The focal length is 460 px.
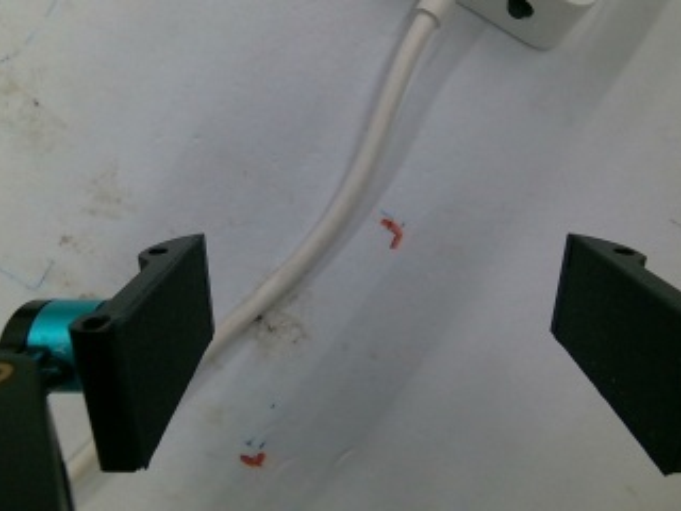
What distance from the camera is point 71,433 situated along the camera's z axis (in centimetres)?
16.8

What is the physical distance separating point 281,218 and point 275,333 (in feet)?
0.14

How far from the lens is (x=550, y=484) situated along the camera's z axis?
0.527 ft

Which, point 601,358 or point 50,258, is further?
point 50,258

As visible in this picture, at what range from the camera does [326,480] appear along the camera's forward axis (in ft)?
0.54

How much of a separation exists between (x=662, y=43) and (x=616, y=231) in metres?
0.07

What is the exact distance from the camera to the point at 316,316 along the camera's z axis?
164 mm

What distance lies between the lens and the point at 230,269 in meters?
0.17

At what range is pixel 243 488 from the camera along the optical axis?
0.16m

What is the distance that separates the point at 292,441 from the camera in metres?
0.16

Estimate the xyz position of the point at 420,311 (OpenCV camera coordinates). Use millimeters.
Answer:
(28, 20, 163)

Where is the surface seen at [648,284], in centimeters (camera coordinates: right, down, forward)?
(5.3, 0.5, 7.9)

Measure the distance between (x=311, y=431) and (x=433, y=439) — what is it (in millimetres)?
43

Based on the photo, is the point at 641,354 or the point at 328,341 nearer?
the point at 641,354

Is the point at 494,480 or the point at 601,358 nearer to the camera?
the point at 601,358

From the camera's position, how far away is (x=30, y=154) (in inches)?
6.65

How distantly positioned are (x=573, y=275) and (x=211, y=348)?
118 millimetres
